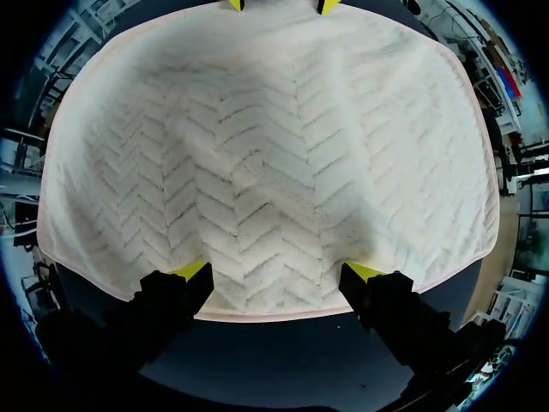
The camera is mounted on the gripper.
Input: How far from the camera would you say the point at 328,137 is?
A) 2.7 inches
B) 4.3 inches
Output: B
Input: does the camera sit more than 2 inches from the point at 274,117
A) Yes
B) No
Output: A
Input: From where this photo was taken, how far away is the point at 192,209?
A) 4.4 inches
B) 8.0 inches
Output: A
